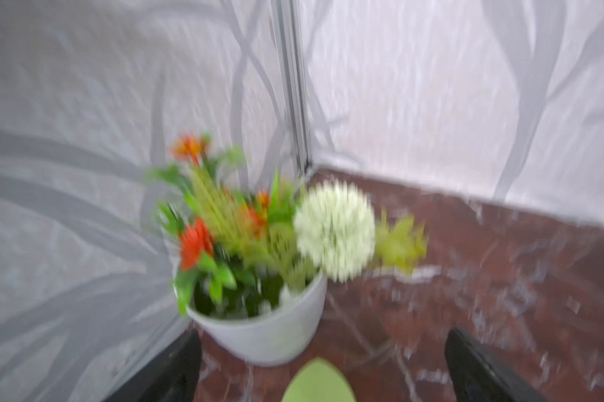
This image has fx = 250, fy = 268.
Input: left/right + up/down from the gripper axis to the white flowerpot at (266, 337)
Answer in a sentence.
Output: The alignment correction needed for the white flowerpot at (266, 337) in the end effector's frame is 41 mm to the left and 81 mm down.
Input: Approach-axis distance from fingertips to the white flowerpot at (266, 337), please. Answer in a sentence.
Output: The forward distance from the fingertips along the gripper's axis to the white flowerpot at (266, 337) is 63 mm.
